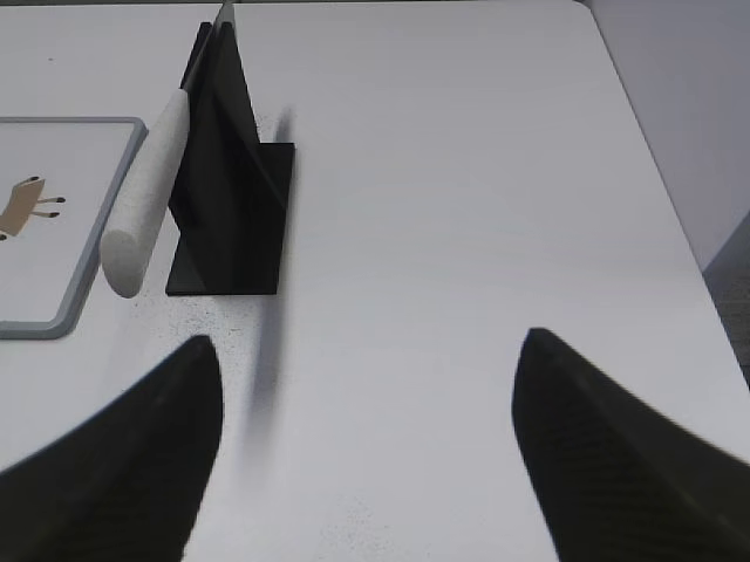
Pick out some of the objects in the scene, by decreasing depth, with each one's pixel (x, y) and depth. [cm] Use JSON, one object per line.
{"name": "white tray", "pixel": [60, 178], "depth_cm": 46.5}
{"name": "black stand", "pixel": [230, 196], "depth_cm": 38.6}
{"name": "white cylinder", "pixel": [134, 224], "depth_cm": 25.4}

